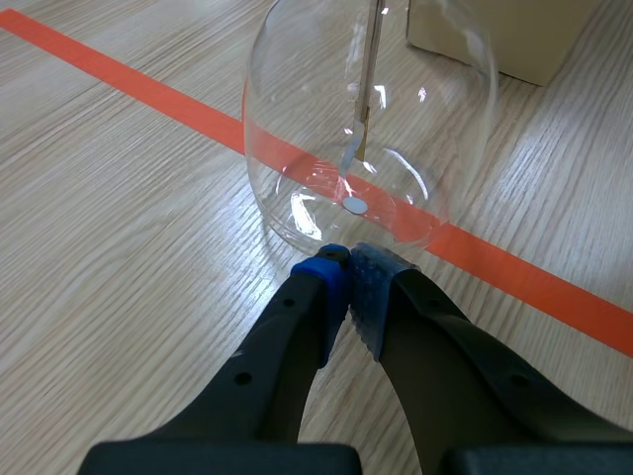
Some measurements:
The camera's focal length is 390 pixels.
camera-to-spot at 308,140 distance ... 21.2 cm
the spot at 510,269 camera distance ... 17.1 cm
which nearer the spot at 234,47 or the spot at 220,190 ... the spot at 220,190
the spot at 226,285 / the spot at 289,47 distance ... 18.0 cm
